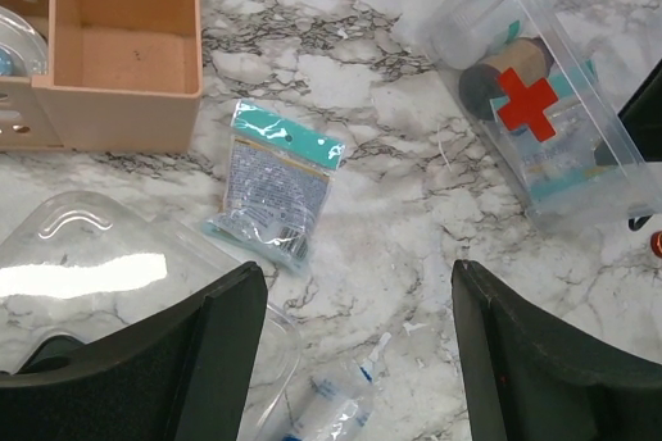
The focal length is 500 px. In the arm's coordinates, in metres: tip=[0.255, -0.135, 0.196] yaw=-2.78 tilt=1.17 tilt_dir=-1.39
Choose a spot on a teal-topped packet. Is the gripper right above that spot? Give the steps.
Teal-topped packet: at (284, 163)
Where the gripper would land: (255, 310)
Gap right in the image ≈ 0.010 m
Gap up in the image ≈ 0.092 m
Image right, in the arm's axes = (cos(yaw), sin(yaw)) = (cos(-2.78), sin(-2.78)) = (-0.935, -0.354)
Image up, in the arm's axes = (-sin(yaw), cos(yaw)) = (0.354, -0.935)
Move = gap right · image right + gap up · image up = 0.010 · (-0.935, -0.354) + 0.092 · (0.354, -0.935) = (0.023, -0.090) m
Goal = tip + move = (0.255, -0.135) + (0.023, -0.090) = (0.278, -0.225) m
Distance to move = √(0.023² + (-0.090)²) = 0.093 m
Lined up (within 0.02 m)? 0.093 ≥ 0.02, so no
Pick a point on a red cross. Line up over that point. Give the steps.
Red cross: at (526, 105)
Where the gripper would land: (255, 310)
Gap right in the image ≈ 0.170 m
Gap up in the image ≈ 0.140 m
Image right, in the arm's axes = (cos(yaw), sin(yaw)) = (cos(-2.78), sin(-2.78)) = (-0.935, -0.354)
Image up, in the arm's axes = (-sin(yaw), cos(yaw)) = (0.354, -0.935)
Move = gap right · image right + gap up · image up = 0.170 · (-0.935, -0.354) + 0.140 · (0.354, -0.935) = (-0.109, -0.191) m
Goal = tip + move = (0.255, -0.135) + (-0.109, -0.191) = (0.146, -0.326) m
Distance to move = √((-0.109)² + (-0.191)²) = 0.220 m
Already lined up (within 0.02 m)? 0.220 ≥ 0.02, so no
